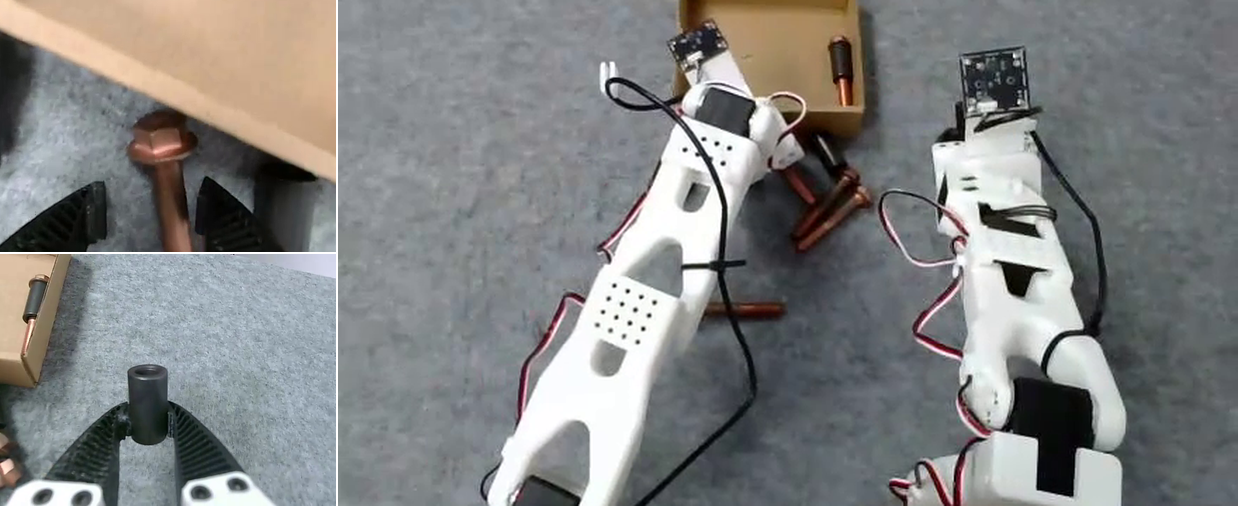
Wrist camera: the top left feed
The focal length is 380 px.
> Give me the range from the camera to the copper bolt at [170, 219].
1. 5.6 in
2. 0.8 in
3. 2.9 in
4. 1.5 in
1.
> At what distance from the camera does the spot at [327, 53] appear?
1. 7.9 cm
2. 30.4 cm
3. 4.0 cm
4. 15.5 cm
4.
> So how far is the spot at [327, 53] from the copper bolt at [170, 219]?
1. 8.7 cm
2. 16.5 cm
1.
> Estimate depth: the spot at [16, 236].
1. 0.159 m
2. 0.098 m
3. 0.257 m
2.
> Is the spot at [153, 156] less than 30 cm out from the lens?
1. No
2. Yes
2.
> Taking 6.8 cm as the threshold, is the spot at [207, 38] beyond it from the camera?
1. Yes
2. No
1.
